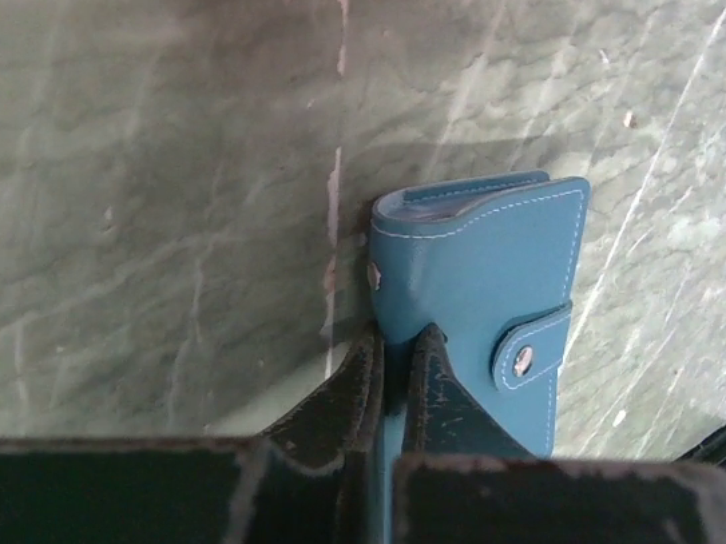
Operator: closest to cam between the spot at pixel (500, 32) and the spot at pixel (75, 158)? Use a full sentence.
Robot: Weighing the spot at pixel (500, 32) against the spot at pixel (75, 158) for camera distance, the nearer is the spot at pixel (75, 158).
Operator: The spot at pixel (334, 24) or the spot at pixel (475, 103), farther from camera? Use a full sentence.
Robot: Comparing the spot at pixel (475, 103) and the spot at pixel (334, 24), the more distant object is the spot at pixel (475, 103).
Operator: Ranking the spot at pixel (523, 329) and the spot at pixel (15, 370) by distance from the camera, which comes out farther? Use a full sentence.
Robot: Of the spot at pixel (523, 329) and the spot at pixel (15, 370), the more remote from the camera is the spot at pixel (523, 329).
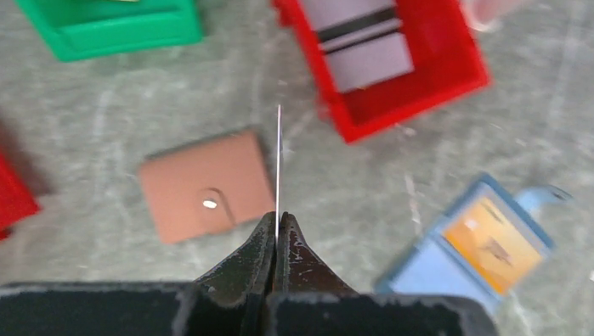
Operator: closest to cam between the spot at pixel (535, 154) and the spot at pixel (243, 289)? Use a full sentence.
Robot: Weighing the spot at pixel (535, 154) against the spot at pixel (243, 289) for camera distance, the nearer is the spot at pixel (243, 289).
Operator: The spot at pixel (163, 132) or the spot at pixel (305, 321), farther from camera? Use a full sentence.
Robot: Comparing the spot at pixel (305, 321) and the spot at pixel (163, 132), the more distant object is the spot at pixel (163, 132).
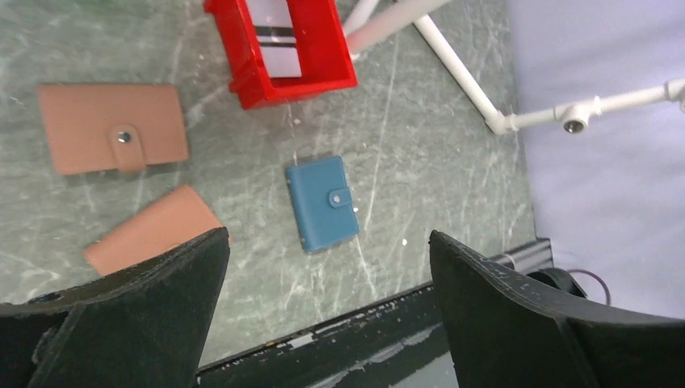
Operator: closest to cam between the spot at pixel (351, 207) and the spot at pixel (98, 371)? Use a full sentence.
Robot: Weighing the spot at pixel (351, 207) against the spot at pixel (98, 371) for camera distance, the nearer is the spot at pixel (98, 371).
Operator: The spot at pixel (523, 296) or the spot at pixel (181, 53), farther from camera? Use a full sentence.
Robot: Comparing the spot at pixel (181, 53) and the spot at pixel (523, 296), the more distant object is the spot at pixel (181, 53).
